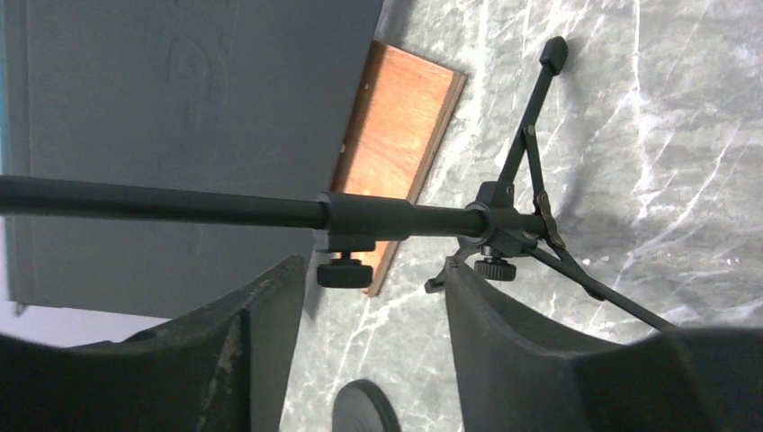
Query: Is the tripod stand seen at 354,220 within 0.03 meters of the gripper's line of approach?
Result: Yes
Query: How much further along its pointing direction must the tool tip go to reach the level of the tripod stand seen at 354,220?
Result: Approx. 0.9 centimeters
